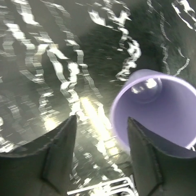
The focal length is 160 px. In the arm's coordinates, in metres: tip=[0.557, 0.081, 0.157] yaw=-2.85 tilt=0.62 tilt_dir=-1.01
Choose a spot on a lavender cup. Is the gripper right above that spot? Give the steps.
Lavender cup: at (162, 110)
Going straight down, the gripper lands at: (116, 89)
Gap right in the image ≈ 0.072 m
Gap up in the image ≈ -0.018 m
Image right, in the arm's axes = (cos(yaw), sin(yaw)) = (cos(-2.85), sin(-2.85)) = (-0.958, -0.287)
Image up, in the arm's axes = (-sin(yaw), cos(yaw)) = (0.287, -0.958)
Move = gap right × image right + gap up × image up = 0.072 × (-0.958, -0.287) + (-0.018) × (0.287, -0.958) = (-0.074, -0.003) m
New position = tip + move = (0.557, 0.081) + (-0.074, -0.003) = (0.483, 0.078) m
Length of the move = √((-0.074)² + (-0.003)²) = 0.074 m
Lined up (within 0.02 m)? 0.074 ≥ 0.02, so no
